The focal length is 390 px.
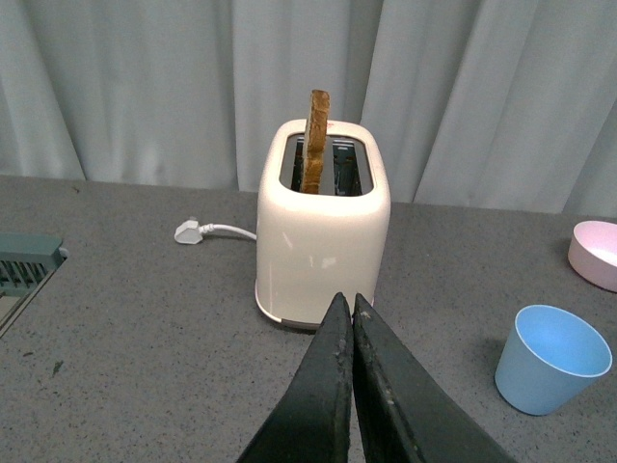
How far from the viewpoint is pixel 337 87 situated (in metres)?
0.550

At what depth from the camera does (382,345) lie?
0.078 metres

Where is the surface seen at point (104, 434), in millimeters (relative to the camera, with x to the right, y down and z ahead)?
(-172, 167, 322)

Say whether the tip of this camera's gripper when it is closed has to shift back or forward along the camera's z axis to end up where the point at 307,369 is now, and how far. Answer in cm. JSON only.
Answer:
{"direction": "back", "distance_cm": 3.1}

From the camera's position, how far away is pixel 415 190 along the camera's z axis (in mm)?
656

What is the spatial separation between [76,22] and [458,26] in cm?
52.0

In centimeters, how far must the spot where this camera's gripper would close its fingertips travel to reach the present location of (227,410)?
29.2

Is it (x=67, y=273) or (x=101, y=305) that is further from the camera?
(x=67, y=273)

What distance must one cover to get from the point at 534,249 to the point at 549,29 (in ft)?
1.000

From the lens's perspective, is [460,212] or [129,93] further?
[460,212]

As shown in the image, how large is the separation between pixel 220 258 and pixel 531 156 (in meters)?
0.506

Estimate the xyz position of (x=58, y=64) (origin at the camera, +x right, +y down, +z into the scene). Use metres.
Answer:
(-0.369, -0.256, 0.563)

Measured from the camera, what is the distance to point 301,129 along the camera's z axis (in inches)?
17.77

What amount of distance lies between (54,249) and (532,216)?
75.0 centimetres

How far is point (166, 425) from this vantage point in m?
0.332

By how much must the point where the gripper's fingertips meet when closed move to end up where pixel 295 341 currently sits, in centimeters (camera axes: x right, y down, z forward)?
(-2.3, 9.1, 31.3)

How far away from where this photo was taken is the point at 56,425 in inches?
12.84

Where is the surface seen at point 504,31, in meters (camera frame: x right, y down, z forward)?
(0.252, -0.263, 0.488)

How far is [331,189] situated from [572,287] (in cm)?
38.8

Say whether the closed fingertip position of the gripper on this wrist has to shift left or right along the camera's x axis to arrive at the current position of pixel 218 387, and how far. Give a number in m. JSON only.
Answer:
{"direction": "left", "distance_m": 0.094}

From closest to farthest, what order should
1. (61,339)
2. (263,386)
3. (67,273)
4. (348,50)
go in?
(263,386) → (61,339) → (67,273) → (348,50)

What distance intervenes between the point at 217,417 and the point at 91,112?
519 mm

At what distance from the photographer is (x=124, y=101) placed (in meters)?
0.594

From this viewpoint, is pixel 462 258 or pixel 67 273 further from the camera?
pixel 462 258

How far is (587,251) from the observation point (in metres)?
0.517

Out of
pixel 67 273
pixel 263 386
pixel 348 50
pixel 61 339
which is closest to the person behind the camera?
pixel 263 386

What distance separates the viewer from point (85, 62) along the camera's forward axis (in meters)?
0.561
